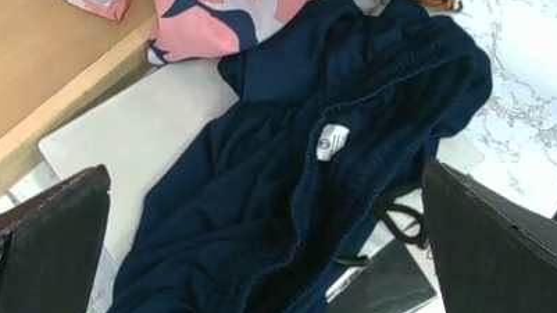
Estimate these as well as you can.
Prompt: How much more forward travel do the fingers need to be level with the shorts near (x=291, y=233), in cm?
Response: 9 cm

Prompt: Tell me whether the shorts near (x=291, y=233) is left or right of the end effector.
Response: right

